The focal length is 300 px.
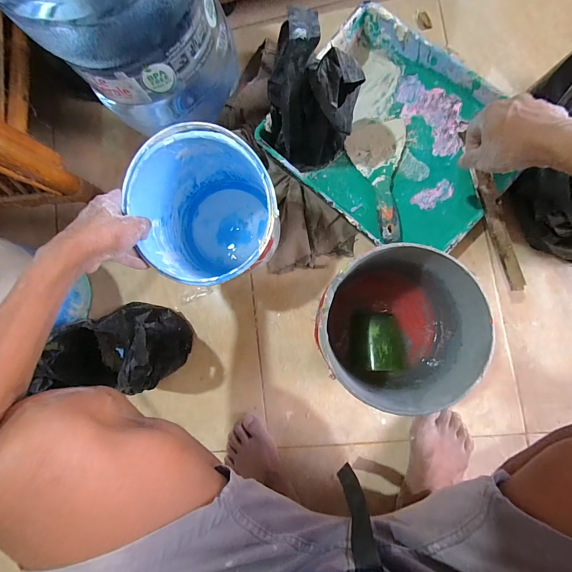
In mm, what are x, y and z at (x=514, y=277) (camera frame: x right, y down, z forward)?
(307, -12, 397)

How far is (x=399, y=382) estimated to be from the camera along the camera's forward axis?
1.384ft

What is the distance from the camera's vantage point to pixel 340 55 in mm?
326

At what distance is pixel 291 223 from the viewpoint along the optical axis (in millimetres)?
524

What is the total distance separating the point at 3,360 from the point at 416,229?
1.683 ft

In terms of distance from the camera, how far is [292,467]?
50.0 cm

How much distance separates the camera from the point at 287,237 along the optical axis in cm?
53.0

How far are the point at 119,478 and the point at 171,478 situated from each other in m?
0.040

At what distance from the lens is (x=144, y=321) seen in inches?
19.35

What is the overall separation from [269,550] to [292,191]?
479 mm

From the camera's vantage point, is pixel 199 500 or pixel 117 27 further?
pixel 117 27

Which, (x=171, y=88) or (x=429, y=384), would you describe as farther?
(x=171, y=88)

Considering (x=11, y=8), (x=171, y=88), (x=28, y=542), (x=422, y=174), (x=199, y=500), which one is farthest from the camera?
(x=422, y=174)

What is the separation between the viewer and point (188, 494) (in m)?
0.238

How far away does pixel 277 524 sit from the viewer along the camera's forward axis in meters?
0.298

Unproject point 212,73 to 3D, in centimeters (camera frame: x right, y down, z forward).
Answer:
(-11.4, -32.7, 45.5)

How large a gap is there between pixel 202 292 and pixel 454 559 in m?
0.474

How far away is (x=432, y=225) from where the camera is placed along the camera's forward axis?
47.3 cm

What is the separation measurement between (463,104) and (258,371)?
545mm

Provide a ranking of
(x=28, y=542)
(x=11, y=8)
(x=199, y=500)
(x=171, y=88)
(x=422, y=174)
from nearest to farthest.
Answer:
(x=28, y=542), (x=199, y=500), (x=11, y=8), (x=171, y=88), (x=422, y=174)

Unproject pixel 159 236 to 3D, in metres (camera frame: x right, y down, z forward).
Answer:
(-0.185, -0.072, 0.432)

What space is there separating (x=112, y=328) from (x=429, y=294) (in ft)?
1.578

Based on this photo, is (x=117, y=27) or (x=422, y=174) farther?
(x=422, y=174)
